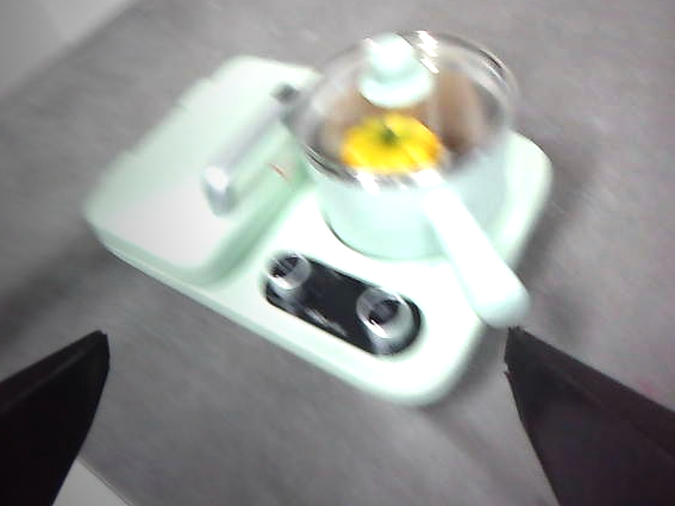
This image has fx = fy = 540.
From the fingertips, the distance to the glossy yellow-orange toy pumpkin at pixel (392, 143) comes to 32 cm.
